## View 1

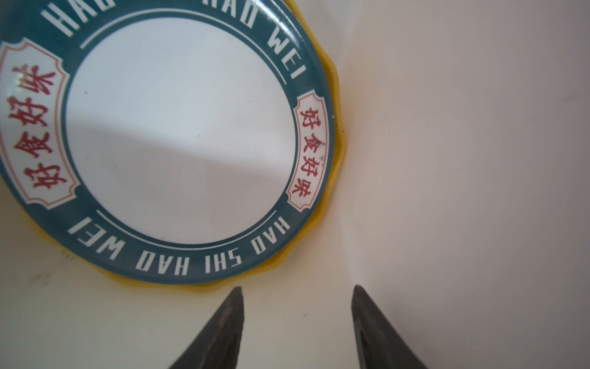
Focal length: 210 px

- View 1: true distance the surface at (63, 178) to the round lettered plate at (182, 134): 6.4 centimetres
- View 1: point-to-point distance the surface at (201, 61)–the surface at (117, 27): 4.1 centimetres
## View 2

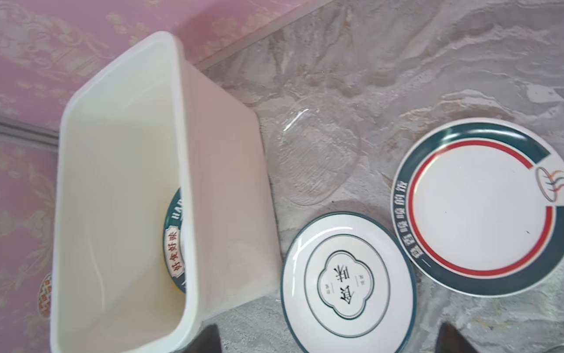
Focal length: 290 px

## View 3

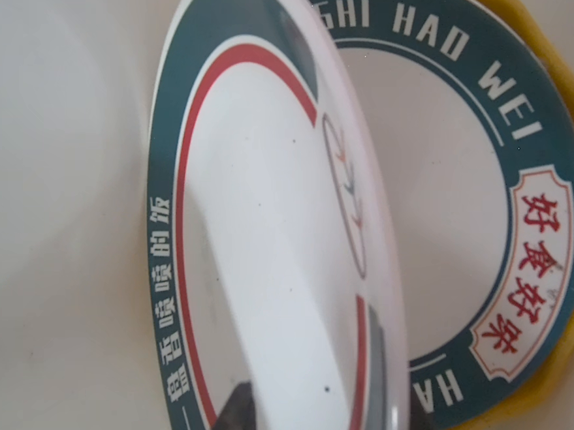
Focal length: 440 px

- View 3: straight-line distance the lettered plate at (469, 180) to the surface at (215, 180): 9.7 centimetres
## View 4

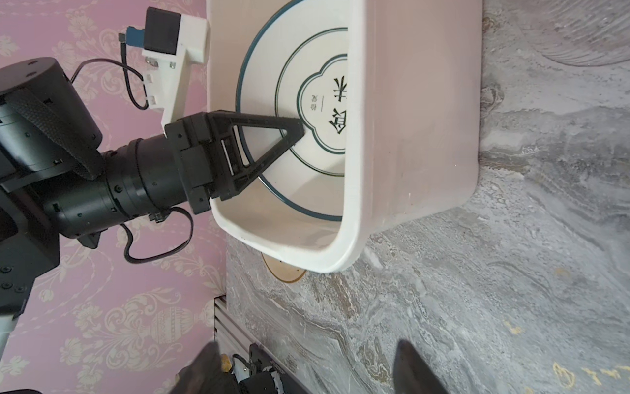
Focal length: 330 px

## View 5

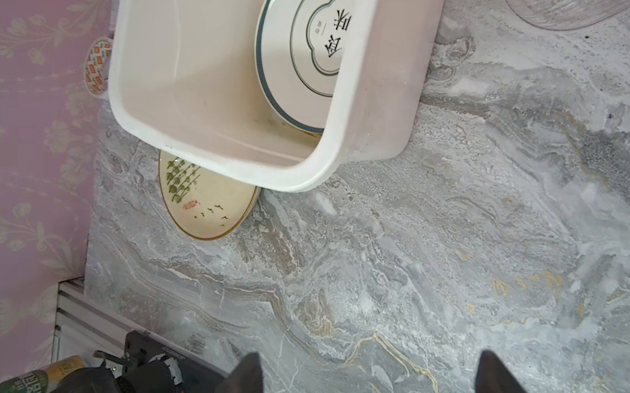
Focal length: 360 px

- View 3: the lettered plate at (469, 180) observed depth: 16.5 centimetres
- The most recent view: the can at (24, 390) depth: 60.8 centimetres
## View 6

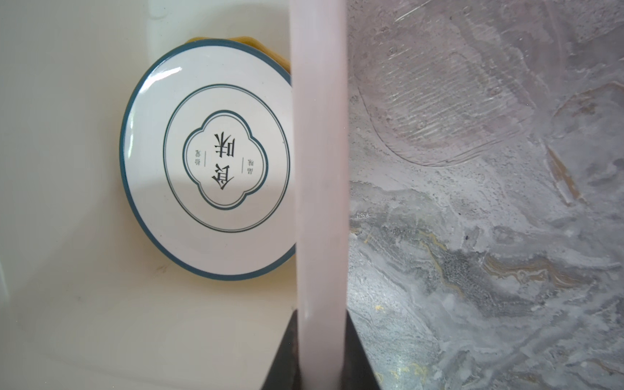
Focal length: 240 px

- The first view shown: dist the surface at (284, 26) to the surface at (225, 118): 6.3 centimetres
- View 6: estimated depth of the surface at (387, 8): 20.2 centimetres
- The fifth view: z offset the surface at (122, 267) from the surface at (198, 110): 28.8 centimetres
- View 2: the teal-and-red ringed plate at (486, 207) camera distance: 29.8 centimetres
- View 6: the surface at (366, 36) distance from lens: 21.0 centimetres
